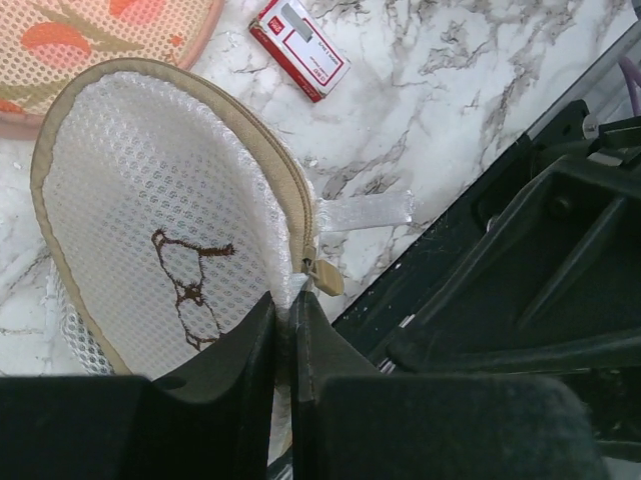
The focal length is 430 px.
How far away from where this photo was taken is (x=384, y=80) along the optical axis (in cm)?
36.0

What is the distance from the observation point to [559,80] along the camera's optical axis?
0.468 m

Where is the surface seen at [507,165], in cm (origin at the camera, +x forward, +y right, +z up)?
(43.4, 18.4, 7.4)

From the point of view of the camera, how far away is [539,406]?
0.033 metres

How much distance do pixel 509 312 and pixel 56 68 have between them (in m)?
0.235

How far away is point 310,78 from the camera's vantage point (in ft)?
1.024

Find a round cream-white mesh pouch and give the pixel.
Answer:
(169, 180)

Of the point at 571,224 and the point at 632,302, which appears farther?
the point at 571,224

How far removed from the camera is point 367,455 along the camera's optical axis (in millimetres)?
30

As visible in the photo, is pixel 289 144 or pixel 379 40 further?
pixel 379 40

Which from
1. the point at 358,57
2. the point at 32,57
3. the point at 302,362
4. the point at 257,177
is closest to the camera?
the point at 302,362

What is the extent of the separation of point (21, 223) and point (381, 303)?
10.50 inches

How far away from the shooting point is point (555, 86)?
0.465 m

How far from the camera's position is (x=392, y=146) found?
1.208 feet

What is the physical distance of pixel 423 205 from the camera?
1.273ft

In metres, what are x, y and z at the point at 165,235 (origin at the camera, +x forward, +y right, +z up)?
(0.160, -0.058, 0.002)

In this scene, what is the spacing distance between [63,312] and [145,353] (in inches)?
3.88

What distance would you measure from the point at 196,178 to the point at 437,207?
0.291 m
